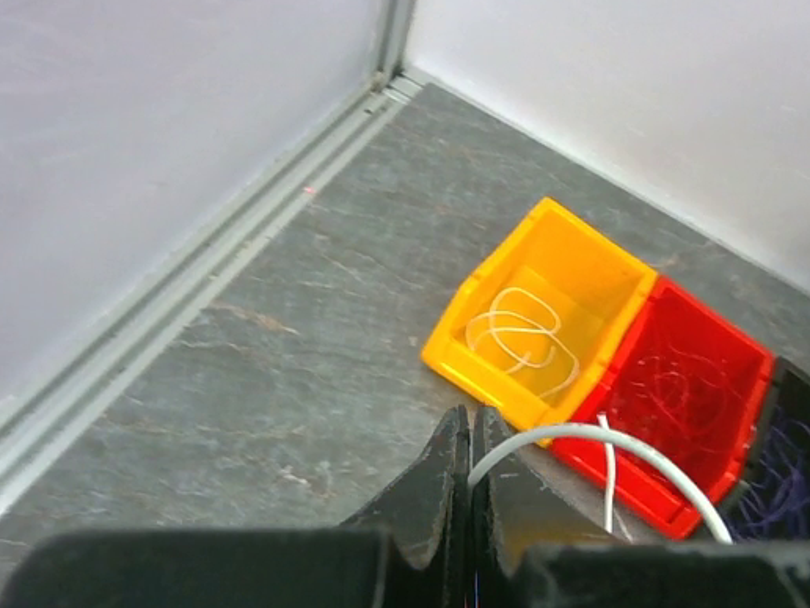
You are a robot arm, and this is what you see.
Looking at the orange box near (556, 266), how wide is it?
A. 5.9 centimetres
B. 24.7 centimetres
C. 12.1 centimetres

C

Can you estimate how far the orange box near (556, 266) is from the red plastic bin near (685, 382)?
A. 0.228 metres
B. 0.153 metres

B

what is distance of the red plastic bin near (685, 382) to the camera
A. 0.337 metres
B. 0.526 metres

B

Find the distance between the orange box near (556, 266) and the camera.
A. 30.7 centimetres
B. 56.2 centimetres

B

